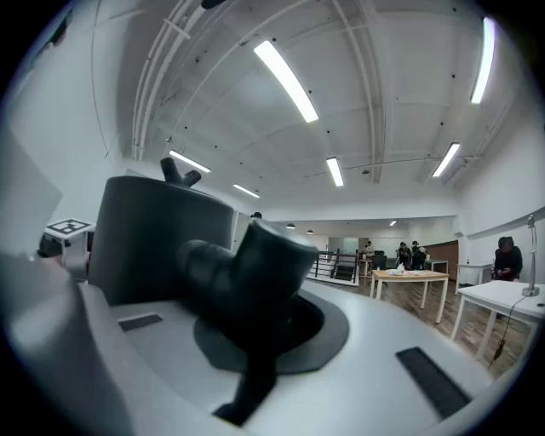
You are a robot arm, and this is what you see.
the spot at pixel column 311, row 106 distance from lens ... 1.37 metres
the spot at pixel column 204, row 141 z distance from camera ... 3.33 metres
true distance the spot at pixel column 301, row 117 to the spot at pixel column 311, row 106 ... 1.22 metres
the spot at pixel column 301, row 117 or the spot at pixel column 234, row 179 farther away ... the spot at pixel column 234, row 179
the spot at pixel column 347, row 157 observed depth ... 3.11 metres
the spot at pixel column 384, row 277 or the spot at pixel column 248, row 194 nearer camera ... the spot at pixel column 384, row 277
